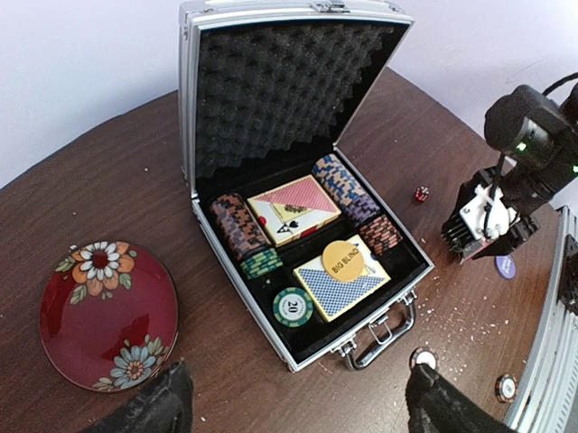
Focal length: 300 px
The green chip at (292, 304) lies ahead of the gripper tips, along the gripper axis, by 0.173 meters.
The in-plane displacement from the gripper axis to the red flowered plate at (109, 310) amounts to 0.192 meters left and 0.098 meters down.
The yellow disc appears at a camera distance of 0.319 meters.
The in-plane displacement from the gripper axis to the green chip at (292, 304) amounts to 0.008 meters left and 0.105 meters down.
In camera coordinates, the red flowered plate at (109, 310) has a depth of 0.259 meters.
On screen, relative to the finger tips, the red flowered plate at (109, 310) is higher.
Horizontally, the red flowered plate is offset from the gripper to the left.
